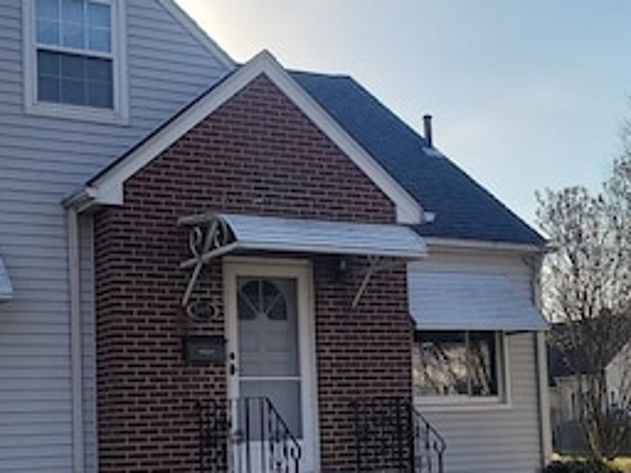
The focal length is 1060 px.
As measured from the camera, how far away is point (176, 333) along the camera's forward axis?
35.5 feet

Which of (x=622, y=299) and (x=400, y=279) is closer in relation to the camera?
(x=400, y=279)

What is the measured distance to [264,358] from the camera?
11.5 m

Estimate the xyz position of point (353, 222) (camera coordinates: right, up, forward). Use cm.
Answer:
(42, 15, 1185)

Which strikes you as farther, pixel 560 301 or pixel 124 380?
pixel 560 301

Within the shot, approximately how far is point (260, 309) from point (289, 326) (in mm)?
399

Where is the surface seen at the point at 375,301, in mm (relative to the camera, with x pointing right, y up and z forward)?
(688, -755, 12145)

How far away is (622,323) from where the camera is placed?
21.3 meters

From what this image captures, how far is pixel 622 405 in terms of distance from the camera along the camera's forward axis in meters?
20.3

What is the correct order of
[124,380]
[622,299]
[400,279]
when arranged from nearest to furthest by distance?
[124,380] → [400,279] → [622,299]

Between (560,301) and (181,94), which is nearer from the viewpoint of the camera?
(181,94)

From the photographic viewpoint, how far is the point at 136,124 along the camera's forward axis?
11.7 meters

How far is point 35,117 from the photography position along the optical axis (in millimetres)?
11114

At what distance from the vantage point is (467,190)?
15.6 metres

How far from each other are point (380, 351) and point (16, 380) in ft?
13.4

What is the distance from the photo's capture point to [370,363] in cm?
1197

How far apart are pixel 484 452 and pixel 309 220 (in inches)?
170

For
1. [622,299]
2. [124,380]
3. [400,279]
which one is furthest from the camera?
[622,299]

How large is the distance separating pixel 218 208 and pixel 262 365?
5.91 feet

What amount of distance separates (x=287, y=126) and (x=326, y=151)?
549mm

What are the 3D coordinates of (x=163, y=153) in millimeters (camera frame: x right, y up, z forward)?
(-1585, 856, 11016)

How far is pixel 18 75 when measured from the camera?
36.4ft

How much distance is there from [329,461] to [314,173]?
3199mm
